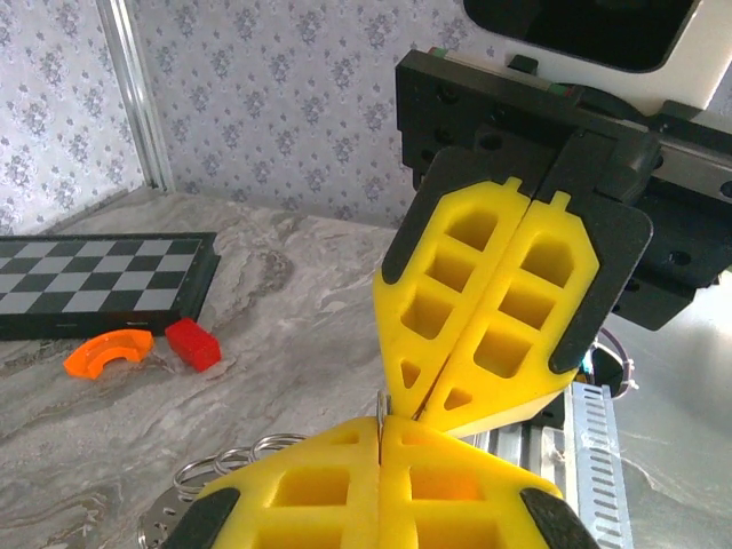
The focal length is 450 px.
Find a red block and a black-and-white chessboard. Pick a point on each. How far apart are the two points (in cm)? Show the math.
Red block: pixel (189, 340), depth ≈ 48.8 cm
Black-and-white chessboard: pixel (66, 286), depth ≈ 54.0 cm
Gap in the image plane ≈ 18.1 cm
Depth gap = 54.0 - 48.8 = 5.2 cm
Straight-line distance = sqrt(gap in the image plane^2 + depth gap^2) = sqrt(18.1^2 + 5.2^2) = 18.8 cm
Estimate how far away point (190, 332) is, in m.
0.50
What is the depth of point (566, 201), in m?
0.10
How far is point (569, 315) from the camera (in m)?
0.10
